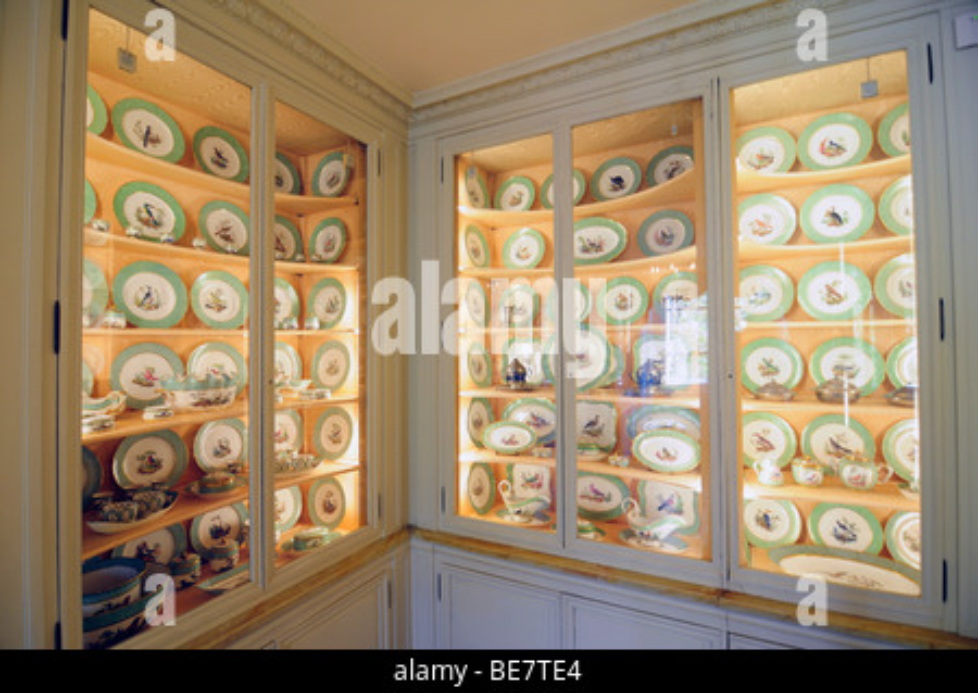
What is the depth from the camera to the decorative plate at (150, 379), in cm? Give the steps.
Edge pixels: (109, 373), (183, 373)
Real size across the line of sight ≈ 20.7 cm
Size in the image = 183 - 109 = 74 px
Focal length ≈ 450 px
Distance from the camera = focal length × real size / size in the image = 450 × 20.7 / 74 = 125.9 cm
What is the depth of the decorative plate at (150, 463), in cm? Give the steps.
Edge pixels: (112, 459), (188, 459)
Real size across the line of sight ≈ 21.9 cm
Size in the image = 188 - 112 = 76 px
Distance from the camera = focal length × real size / size in the image = 450 × 21.9 / 76 = 129.7 cm
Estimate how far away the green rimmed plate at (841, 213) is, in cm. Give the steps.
Edge pixels: (799, 213), (875, 213)
Real size across the line of sight ≈ 24.1 cm
Size in the image = 875 - 799 = 76 px
Distance from the camera = focal length × real size / size in the image = 450 × 24.1 / 76 = 142.7 cm
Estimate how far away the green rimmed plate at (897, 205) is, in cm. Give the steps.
Edge pixels: (904, 176), (903, 235)
Real size across the line of sight ≈ 17.2 cm
Size in the image = √((904 - 903)² + (235 - 176)²) = 59 px
Distance from the camera = focal length × real size / size in the image = 450 × 17.2 / 59 = 131.2 cm
